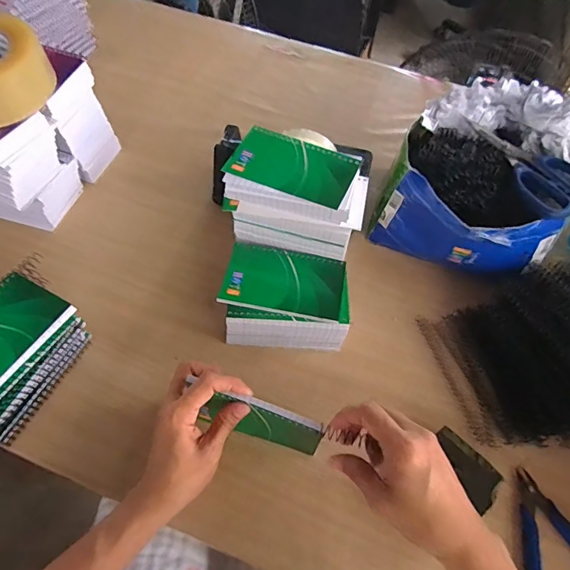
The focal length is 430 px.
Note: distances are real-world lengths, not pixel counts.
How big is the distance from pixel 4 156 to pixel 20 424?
0.290m

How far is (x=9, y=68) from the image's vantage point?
1.511ft

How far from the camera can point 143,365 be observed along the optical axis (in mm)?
481

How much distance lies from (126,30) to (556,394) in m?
0.960

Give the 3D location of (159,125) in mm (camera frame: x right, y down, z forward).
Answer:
(-201, -256, 691)

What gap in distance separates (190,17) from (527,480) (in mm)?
1025

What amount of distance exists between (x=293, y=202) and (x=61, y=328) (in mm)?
262

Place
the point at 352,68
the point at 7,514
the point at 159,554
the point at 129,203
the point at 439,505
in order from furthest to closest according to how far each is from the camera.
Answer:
the point at 7,514
the point at 352,68
the point at 129,203
the point at 159,554
the point at 439,505

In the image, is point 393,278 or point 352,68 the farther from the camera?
point 352,68

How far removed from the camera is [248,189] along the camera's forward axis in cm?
44.8

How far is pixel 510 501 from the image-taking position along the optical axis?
42.2cm

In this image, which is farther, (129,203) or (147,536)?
(129,203)

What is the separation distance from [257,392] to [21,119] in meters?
0.405

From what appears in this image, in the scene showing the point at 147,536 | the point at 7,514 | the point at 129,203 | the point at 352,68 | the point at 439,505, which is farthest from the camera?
the point at 7,514

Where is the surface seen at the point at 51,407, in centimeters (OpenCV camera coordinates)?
(-24.3, 12.8, 44.8)

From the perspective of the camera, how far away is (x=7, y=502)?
4.094 feet

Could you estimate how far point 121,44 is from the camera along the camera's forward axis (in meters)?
0.811

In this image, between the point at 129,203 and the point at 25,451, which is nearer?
the point at 25,451

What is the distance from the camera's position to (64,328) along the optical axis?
1.397ft

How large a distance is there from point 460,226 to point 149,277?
1.230ft

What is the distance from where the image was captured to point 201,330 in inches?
20.10

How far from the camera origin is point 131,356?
485 millimetres

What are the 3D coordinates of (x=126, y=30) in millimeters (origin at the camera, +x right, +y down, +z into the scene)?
(-319, -513, 867)
